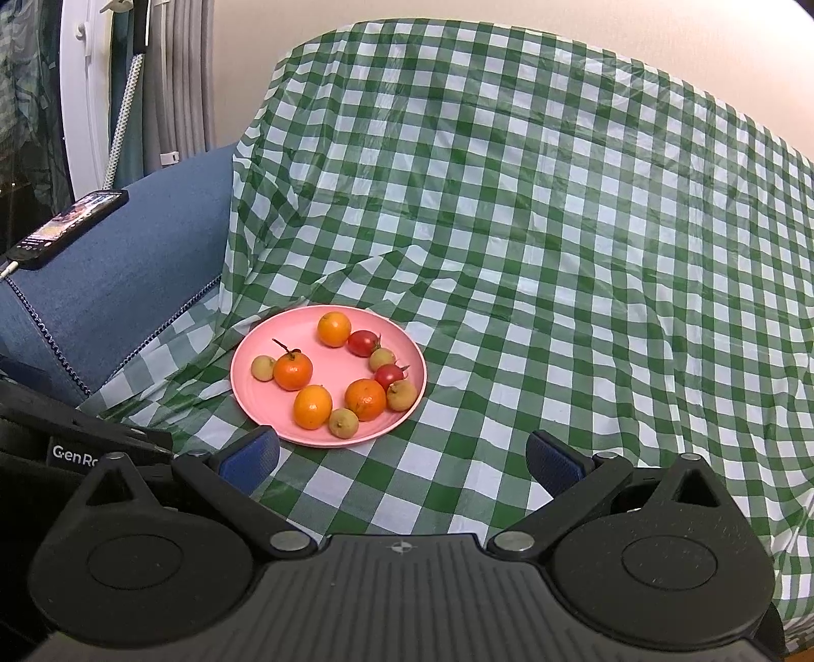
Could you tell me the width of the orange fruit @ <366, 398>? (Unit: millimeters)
39 millimeters
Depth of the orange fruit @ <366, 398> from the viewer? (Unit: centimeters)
34.1 centimeters
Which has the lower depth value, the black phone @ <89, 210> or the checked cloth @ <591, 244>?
The black phone
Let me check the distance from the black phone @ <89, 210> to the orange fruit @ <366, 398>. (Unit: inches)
14.7 inches
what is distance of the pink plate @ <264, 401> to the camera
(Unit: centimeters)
35.4 centimeters
